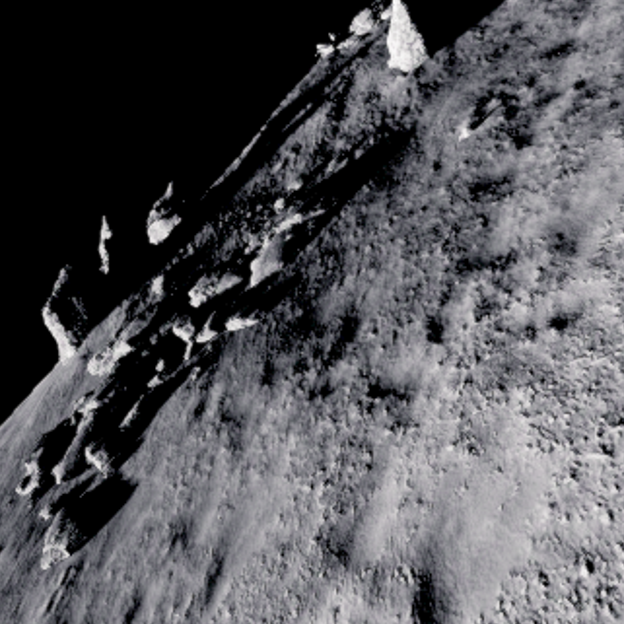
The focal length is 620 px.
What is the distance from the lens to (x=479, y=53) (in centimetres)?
1549

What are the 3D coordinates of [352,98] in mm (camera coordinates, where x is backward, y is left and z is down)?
(-20004, -1407, -6703)

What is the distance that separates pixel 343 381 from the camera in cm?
877

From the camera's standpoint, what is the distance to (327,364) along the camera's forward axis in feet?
31.6

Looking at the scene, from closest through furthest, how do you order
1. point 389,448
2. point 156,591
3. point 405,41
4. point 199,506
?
1. point 389,448
2. point 156,591
3. point 199,506
4. point 405,41

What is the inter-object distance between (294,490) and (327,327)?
11.8 ft

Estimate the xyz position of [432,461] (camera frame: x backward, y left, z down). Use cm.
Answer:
(-582, -118, 145)

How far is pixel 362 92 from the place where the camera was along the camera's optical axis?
1969 centimetres

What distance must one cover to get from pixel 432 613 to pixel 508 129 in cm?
876

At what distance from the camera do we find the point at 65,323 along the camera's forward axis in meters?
23.0

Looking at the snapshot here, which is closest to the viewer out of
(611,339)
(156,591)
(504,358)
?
(611,339)

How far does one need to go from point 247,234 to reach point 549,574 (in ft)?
50.9

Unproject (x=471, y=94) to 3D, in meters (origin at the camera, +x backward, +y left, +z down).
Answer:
(-13.75, -3.60, -4.81)

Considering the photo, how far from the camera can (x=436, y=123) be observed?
46.4ft

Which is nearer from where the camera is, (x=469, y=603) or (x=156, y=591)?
(x=469, y=603)

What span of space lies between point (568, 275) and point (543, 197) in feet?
7.10

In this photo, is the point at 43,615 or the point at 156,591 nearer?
the point at 156,591

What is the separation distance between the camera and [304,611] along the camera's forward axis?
5.92 metres

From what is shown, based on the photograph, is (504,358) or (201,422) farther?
(201,422)

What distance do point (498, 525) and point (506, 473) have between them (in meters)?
0.49

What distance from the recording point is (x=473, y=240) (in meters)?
8.78

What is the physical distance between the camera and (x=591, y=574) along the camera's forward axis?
11.4 ft

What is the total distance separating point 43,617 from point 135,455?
330 cm
